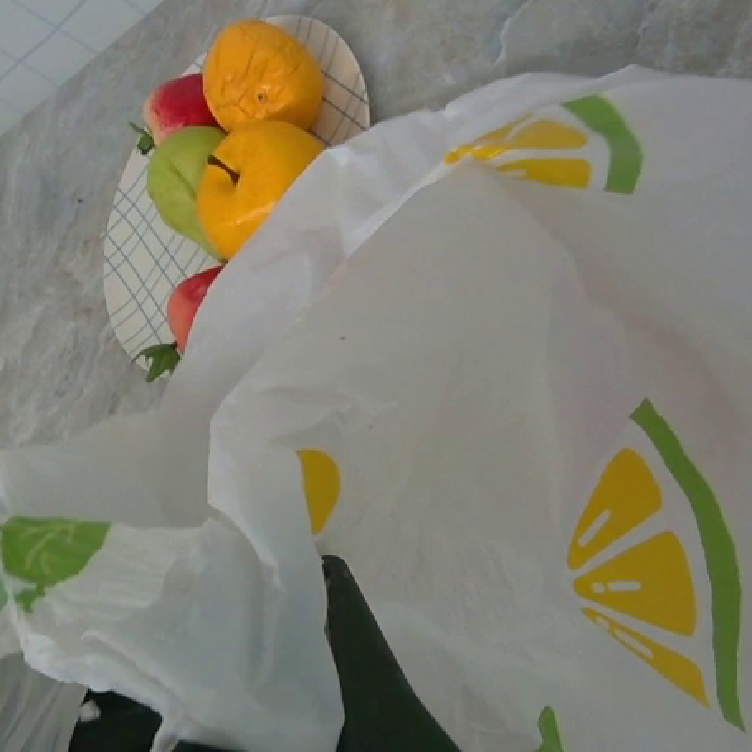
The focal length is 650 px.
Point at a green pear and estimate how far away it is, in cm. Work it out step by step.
Position in the image: (179, 161)
Opposite edges: (181, 233), (187, 128)
Apparent size = √((187 - 181)² + (233 - 128)²) = 105 px
True size ≈ 6.2 cm
Depth = focal length · true size / apparent size = 650 · 6.2 / 105 = 38.4 cm
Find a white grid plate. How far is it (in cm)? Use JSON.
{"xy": [149, 257], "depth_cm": 48.5}
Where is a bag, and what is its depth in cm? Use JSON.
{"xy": [513, 342], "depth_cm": 19.4}
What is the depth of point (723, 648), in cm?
18.8
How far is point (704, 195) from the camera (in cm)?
20.8
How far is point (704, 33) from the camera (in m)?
0.261
